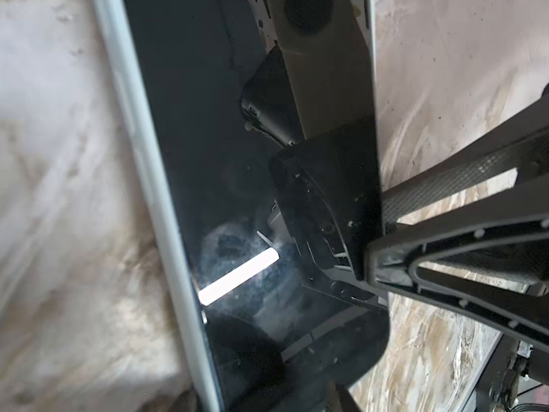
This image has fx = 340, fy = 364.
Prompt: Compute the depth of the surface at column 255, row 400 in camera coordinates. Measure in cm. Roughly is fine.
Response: 10

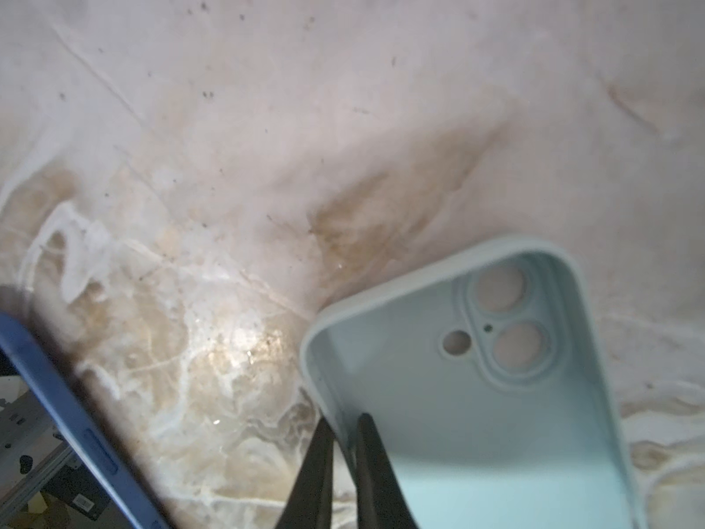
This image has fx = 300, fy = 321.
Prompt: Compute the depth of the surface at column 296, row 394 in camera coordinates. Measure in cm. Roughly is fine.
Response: 10

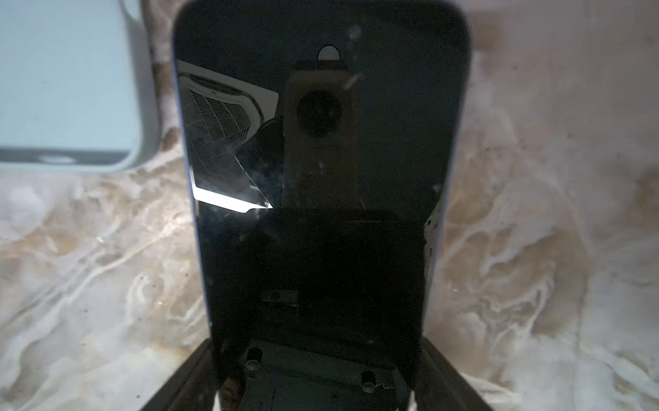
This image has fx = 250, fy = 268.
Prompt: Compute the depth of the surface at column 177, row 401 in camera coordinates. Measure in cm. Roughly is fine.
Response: 6

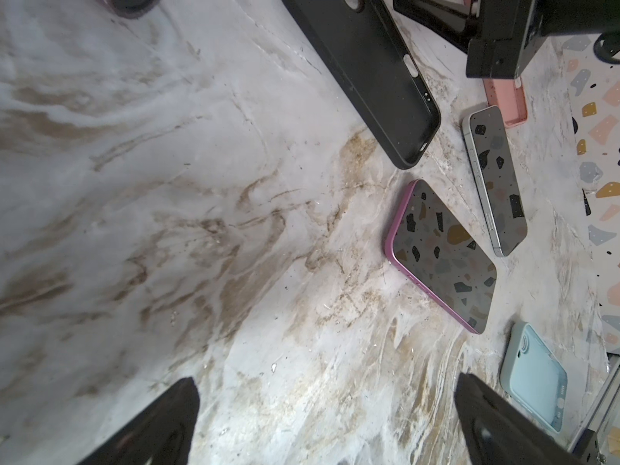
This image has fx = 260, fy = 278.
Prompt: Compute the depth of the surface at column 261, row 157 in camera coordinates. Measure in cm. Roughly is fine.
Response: 16

